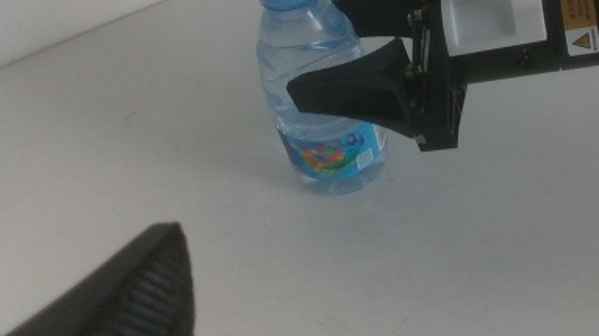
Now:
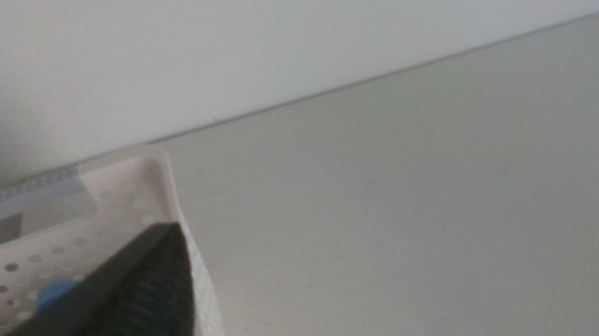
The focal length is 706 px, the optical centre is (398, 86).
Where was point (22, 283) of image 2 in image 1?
out of view
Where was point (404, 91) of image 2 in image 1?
[157, 27]
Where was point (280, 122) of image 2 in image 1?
[16, 82]
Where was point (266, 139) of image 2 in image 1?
[0, 102]
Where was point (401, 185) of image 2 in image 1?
[157, 116]
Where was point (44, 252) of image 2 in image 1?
out of view
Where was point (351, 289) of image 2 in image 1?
[104, 230]
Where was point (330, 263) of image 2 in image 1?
[80, 209]
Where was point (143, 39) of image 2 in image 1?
out of view
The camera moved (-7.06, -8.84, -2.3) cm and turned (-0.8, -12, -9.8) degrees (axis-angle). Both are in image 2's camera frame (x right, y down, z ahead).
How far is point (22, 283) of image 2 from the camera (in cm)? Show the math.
Same point in image 1: out of view, so can't triangulate
Estimated depth ≈ 48.1 cm
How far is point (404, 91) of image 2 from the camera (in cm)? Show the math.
Same point in image 1: (157, 27)
Lens distortion: small
Without the rotation = (157, 27) rotated by (0.8, 12, 9.8) degrees = (326, -6)
Shift in y = -6 - 91 = -97 px
Pixels from centre = -6 - 86 = -92 px
Depth = (focal length * move down - pixels from centre * move ahead) / shift = (706 * (-8.84) - (-92) * (-2.3)) / (-97) = (-6241.04 - 211.6) / (-97) = -6452.64 / (-97) = 66.5 cm
